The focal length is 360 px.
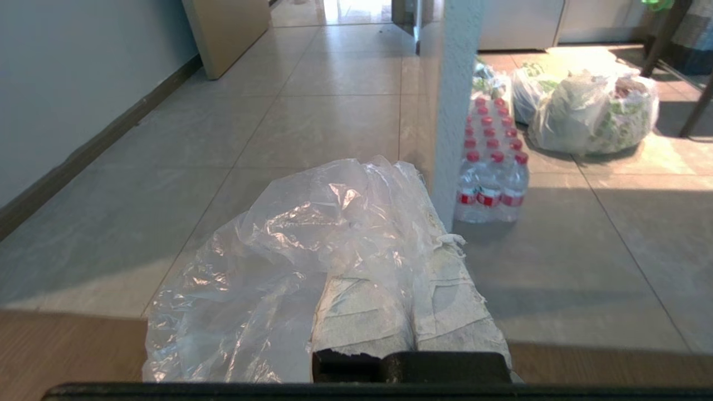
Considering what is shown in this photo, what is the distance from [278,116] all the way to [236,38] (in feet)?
3.00

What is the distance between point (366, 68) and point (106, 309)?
1.65m

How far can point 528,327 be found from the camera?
0.80 metres

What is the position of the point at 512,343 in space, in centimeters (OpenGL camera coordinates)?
(33.6, -30.0, -77.2)

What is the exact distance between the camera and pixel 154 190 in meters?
1.26

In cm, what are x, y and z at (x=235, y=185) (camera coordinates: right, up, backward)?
(-42.0, 6.3, -125.1)

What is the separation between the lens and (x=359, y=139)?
1437 millimetres

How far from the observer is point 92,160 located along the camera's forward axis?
4.665 ft

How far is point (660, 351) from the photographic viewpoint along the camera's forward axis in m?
0.74

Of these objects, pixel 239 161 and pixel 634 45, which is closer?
pixel 239 161

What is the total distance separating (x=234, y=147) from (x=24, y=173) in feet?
2.19

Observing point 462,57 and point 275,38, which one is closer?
point 462,57

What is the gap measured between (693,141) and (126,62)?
7.606 feet

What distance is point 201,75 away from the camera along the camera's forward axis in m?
2.07

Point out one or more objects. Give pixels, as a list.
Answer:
- trash bag (290, 256)

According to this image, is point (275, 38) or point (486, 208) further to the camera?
point (275, 38)

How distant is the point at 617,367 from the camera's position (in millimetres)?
719

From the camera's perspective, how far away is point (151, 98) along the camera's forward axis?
1755 mm
